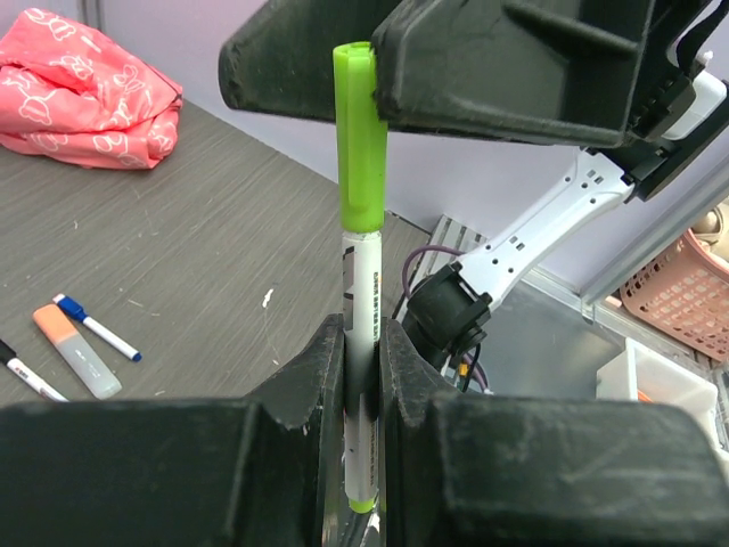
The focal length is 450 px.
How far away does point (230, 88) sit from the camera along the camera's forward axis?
91 mm

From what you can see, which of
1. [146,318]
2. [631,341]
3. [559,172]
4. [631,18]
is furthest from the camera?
[559,172]

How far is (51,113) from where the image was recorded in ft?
1.766

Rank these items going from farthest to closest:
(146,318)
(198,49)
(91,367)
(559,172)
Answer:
(198,49) > (559,172) > (146,318) > (91,367)

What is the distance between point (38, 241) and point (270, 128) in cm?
40.2

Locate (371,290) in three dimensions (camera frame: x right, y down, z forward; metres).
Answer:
(0.002, 0.004, 0.114)

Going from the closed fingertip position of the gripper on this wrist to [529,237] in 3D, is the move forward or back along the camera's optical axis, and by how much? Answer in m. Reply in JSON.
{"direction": "forward", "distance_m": 0.314}

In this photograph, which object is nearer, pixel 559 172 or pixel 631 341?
pixel 631 341

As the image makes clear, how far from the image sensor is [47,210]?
53.5 centimetres

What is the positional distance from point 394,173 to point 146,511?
772 mm

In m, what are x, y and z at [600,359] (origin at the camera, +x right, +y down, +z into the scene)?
(0.375, 0.134, 0.704)

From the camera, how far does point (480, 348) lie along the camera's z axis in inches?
23.11

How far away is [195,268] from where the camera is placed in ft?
1.825

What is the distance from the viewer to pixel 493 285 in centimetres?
46.4

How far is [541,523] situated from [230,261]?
1.915 ft

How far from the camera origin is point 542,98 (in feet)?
0.349

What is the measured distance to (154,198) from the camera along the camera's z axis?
0.605 m

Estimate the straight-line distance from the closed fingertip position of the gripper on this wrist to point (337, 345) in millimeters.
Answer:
34

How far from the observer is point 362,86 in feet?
0.291

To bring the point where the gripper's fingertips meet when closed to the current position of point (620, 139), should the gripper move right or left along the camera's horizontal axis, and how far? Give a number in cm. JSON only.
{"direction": "right", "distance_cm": 6.9}

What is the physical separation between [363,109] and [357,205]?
0.021 metres

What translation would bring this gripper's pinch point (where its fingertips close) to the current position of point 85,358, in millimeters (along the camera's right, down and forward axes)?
(-267, 63, 277)

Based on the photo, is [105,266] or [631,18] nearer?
[631,18]

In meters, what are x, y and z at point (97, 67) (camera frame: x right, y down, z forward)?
(-0.374, -0.290, 0.617)

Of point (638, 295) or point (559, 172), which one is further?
point (638, 295)

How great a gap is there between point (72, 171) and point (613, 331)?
866 millimetres

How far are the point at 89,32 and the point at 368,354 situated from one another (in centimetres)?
80.4
